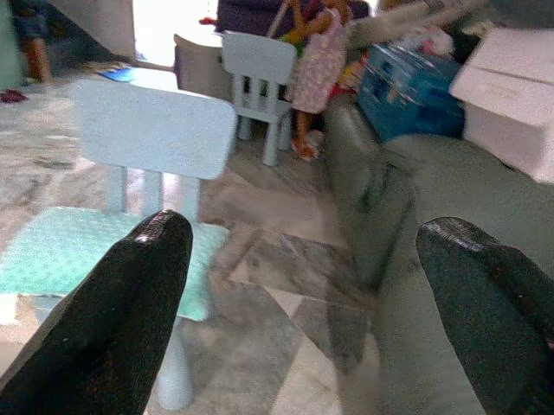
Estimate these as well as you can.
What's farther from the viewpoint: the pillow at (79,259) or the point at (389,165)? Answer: The point at (389,165) is more distant.
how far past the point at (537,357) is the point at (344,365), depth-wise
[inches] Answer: The point at (344,365) is 36.1 in farther back.
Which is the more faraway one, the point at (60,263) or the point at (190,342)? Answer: The point at (190,342) is further away.
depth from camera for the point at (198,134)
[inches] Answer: Roughly 30.8 in from the viewpoint.
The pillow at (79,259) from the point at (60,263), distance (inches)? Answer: roughly 1.3 in
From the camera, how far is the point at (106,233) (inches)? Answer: Close to 29.4 in.
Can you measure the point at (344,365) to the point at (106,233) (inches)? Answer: Looks like 27.9 in.
